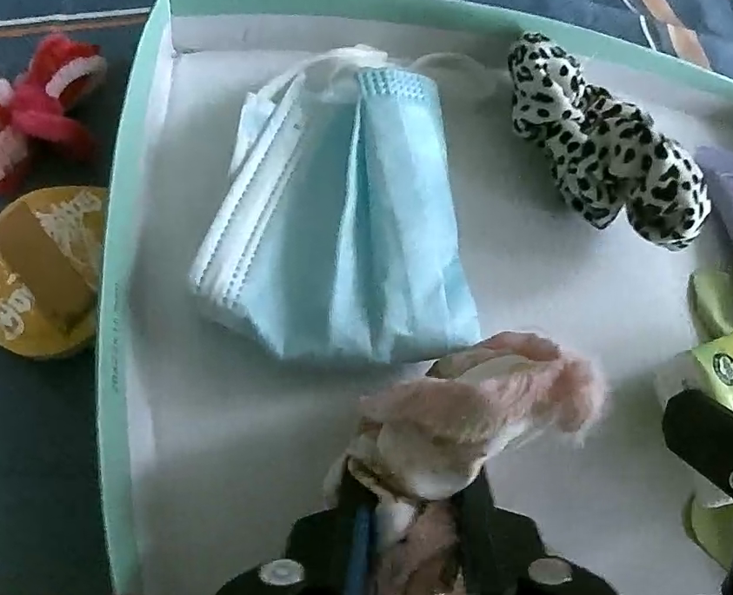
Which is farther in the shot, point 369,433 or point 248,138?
point 248,138

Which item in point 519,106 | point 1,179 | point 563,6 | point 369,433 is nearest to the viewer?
point 369,433

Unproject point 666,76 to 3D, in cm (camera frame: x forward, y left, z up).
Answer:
(19.9, -13.2, 10.3)

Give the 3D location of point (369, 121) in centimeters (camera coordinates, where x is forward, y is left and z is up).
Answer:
(14.1, 0.0, 4.9)

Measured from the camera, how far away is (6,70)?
0.154m

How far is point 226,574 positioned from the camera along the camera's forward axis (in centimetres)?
11.7

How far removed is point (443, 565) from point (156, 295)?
0.100 metres

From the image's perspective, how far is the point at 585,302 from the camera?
0.538ft

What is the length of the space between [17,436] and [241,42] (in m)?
0.144

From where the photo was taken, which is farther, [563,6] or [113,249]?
[563,6]

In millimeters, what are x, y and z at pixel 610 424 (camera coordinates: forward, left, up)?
(151, -76, -39)

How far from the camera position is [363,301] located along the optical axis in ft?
0.421

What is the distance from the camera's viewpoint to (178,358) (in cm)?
13.4

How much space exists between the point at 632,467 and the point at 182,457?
13.4 cm

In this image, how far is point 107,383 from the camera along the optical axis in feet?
0.344

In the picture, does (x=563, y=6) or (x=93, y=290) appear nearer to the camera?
(x=93, y=290)

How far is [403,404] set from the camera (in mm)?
105

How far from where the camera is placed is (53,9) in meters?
0.168

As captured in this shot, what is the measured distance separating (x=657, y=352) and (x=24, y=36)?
0.266 m

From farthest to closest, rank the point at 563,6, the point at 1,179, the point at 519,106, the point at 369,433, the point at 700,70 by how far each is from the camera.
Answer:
1. the point at 563,6
2. the point at 700,70
3. the point at 519,106
4. the point at 1,179
5. the point at 369,433

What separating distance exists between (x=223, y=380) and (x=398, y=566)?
0.068 m

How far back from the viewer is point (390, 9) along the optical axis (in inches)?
6.64

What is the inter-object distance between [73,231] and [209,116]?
6.0 centimetres
